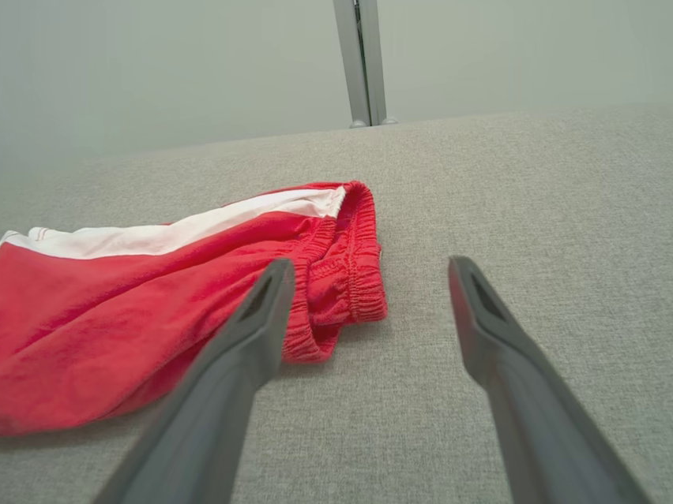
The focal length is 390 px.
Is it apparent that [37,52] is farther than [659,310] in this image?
Yes

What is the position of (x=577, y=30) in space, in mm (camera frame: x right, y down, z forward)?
(424, -391, 644)

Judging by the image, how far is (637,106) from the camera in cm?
40.9

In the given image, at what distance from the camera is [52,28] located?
76.1cm

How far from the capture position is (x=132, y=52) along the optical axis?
2.549 ft

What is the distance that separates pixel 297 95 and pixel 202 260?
2.085 feet

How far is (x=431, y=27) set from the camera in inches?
26.73

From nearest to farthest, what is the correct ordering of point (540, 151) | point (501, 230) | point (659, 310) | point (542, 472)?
point (542, 472) → point (659, 310) → point (501, 230) → point (540, 151)

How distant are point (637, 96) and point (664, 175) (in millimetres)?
556

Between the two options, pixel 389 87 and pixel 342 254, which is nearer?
pixel 342 254

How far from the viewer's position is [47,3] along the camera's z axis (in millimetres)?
731

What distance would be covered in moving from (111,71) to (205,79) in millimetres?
199

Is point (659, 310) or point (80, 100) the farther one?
point (80, 100)

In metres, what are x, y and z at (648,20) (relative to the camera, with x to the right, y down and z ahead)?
(0.538, -0.401, 0.615)

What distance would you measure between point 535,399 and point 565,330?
0.17 meters

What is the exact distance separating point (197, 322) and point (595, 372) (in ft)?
0.68

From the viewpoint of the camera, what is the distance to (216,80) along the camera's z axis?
797 mm

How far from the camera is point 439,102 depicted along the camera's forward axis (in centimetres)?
76.3

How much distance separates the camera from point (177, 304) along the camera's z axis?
222mm

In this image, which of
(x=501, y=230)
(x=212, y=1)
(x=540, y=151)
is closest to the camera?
(x=501, y=230)

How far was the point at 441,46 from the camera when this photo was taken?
2.287 feet

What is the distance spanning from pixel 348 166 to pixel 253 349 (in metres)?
0.31

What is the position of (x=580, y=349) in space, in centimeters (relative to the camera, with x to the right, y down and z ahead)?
(12.9, 5.2, 20.0)
